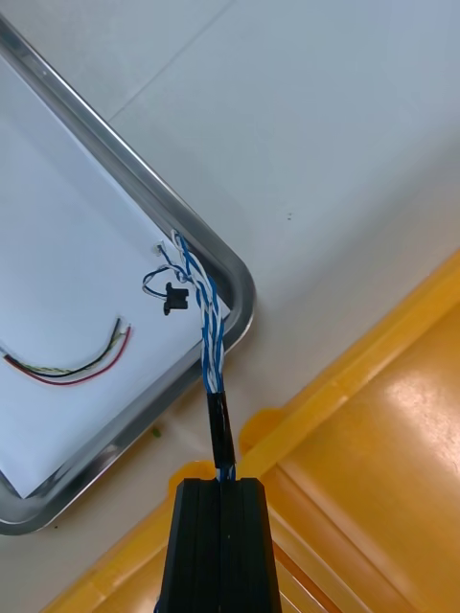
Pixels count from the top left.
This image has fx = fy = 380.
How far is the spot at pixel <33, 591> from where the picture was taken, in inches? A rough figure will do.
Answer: Maybe 12 inches.
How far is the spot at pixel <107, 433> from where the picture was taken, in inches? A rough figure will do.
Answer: Maybe 11 inches.
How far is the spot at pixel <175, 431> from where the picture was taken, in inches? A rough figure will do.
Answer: Maybe 11 inches.
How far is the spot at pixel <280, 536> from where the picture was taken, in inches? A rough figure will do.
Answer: Maybe 9 inches.
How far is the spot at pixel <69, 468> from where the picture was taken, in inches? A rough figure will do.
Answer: Maybe 11 inches.
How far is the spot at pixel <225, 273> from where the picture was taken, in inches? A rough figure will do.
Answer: Maybe 10 inches.
